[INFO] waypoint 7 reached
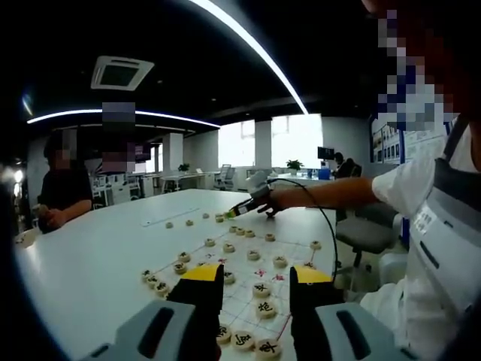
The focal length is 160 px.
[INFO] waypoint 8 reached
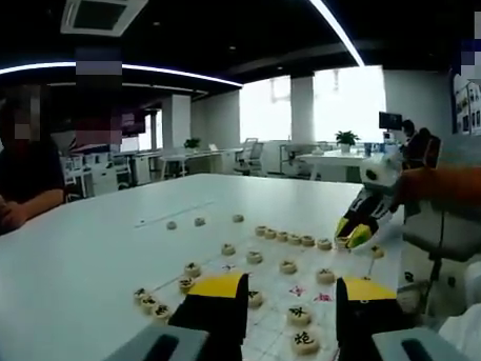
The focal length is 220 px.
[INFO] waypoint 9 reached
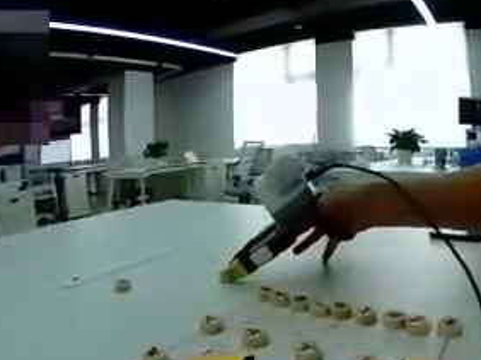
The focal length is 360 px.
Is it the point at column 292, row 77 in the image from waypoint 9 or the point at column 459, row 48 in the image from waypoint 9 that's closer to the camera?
the point at column 459, row 48 in the image from waypoint 9

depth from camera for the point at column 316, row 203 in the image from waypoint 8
633 millimeters

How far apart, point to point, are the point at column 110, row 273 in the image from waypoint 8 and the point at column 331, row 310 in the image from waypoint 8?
347 millimeters

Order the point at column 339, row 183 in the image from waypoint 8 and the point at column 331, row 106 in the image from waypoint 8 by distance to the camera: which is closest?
the point at column 339, row 183 in the image from waypoint 8

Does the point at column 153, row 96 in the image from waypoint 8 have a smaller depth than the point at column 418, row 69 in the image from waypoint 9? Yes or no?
no

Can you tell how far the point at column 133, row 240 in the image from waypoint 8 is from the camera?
455 millimeters

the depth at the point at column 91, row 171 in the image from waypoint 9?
5421 millimeters

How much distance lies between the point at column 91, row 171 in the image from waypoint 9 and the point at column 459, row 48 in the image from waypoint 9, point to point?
5598 millimeters

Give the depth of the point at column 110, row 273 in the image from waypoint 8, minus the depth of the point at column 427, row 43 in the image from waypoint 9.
-3676 millimeters

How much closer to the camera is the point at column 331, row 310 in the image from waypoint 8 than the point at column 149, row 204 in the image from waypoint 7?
586 millimeters

